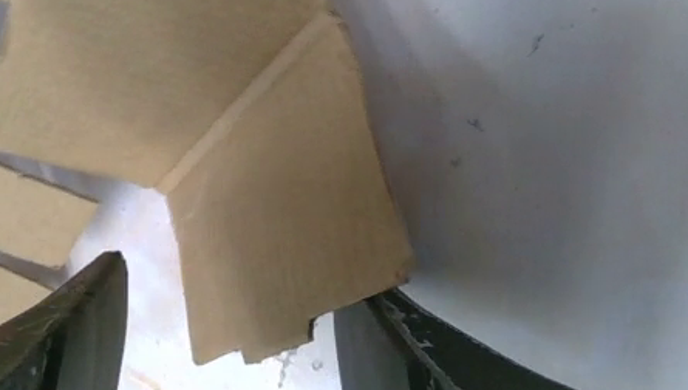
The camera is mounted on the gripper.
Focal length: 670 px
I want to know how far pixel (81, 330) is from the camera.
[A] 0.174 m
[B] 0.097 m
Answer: [B]
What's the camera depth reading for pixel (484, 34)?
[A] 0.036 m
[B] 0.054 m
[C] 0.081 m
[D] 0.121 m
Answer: [D]
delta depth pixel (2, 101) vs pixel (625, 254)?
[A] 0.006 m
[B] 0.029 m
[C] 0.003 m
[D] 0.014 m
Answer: [B]
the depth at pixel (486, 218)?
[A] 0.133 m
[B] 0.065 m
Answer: [A]
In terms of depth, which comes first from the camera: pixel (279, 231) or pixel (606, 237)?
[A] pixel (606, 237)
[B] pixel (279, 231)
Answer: [A]
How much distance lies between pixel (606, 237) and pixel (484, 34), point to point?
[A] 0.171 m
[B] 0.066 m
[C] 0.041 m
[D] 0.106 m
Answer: [C]
